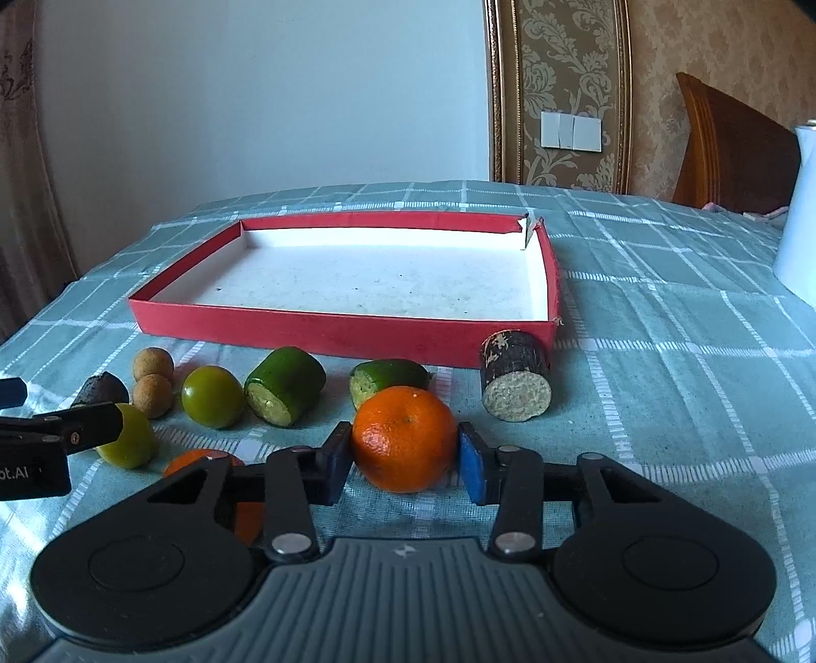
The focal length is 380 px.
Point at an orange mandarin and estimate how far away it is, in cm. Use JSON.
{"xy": [406, 439], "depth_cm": 12.2}
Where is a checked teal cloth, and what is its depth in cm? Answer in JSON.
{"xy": [663, 357], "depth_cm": 21.1}
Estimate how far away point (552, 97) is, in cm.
71.6
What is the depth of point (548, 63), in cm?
66.8
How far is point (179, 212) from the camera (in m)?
0.850
